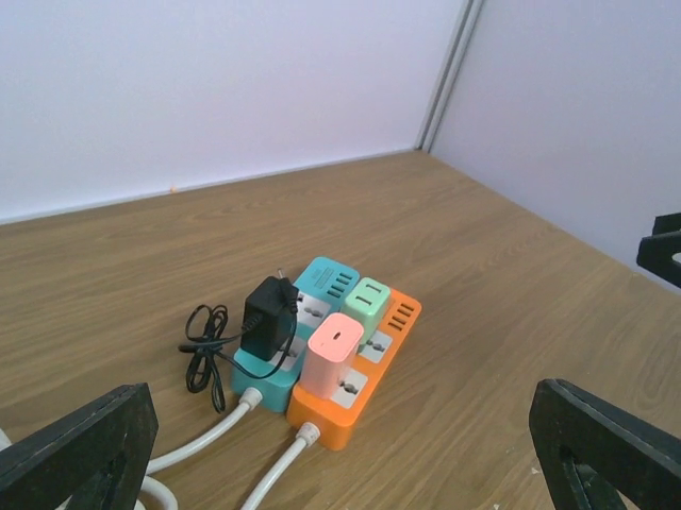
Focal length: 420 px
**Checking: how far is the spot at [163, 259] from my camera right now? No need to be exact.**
~16 in

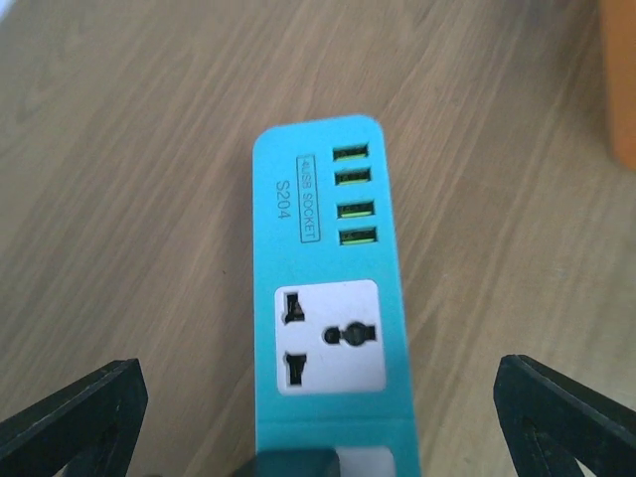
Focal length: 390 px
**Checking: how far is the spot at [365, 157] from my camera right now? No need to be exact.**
~5 in

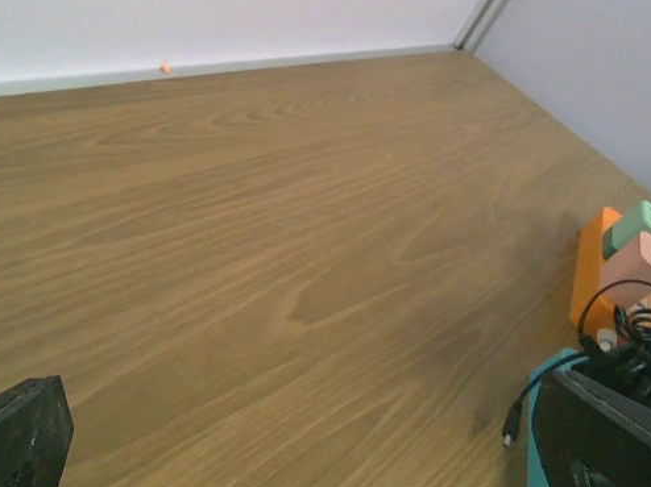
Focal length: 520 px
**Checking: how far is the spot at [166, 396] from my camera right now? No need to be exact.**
~9 in

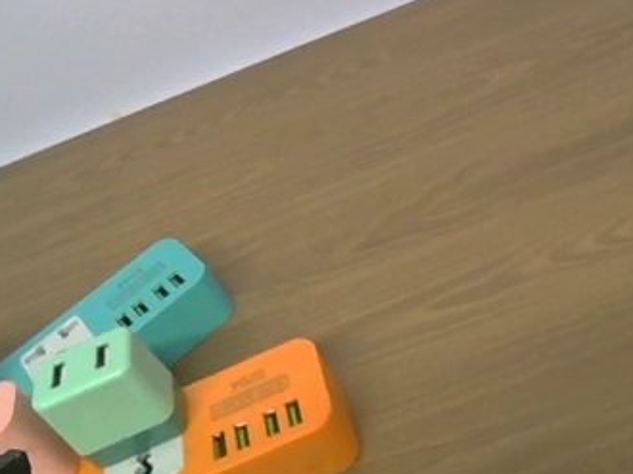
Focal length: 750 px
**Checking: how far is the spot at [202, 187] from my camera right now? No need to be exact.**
~19 in

